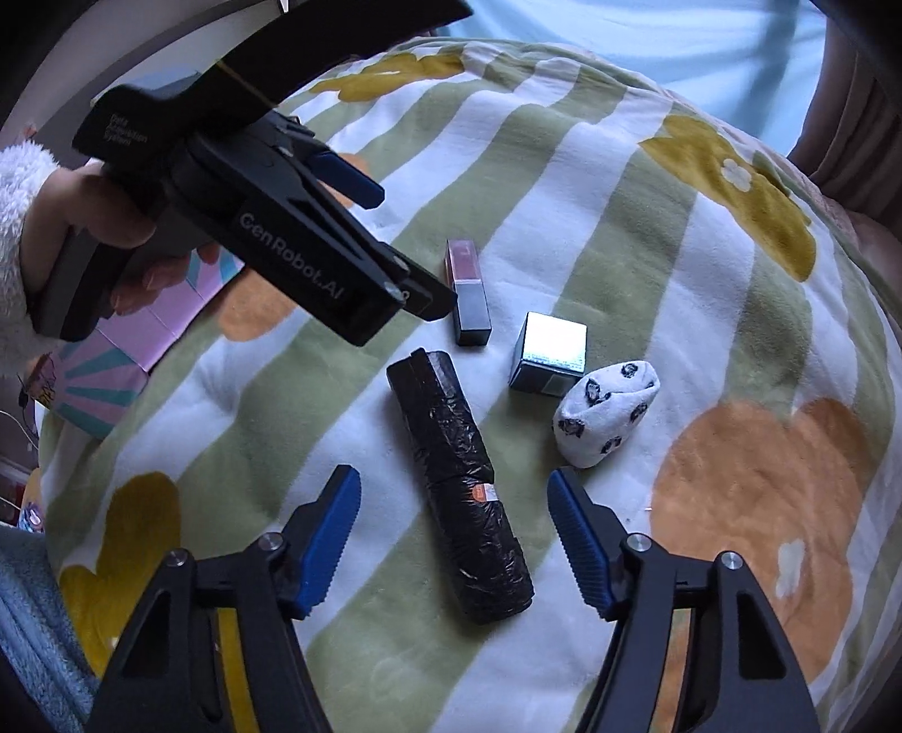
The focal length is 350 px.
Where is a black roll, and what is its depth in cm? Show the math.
Position in the image: (460, 481)
Opposite edges: (426, 496), (493, 473)
Size in pixels = √((493 - 426)² + (496 - 473)²) = 71 px
Real size ≈ 3.6 cm
Depth = focal length · real size / size in pixels = 350 · 3.6 / 71 = 17.7 cm
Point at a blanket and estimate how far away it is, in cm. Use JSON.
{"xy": [620, 186], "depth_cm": 24.0}
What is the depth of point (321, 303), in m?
0.093
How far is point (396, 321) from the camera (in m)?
0.228
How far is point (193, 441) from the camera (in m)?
0.194
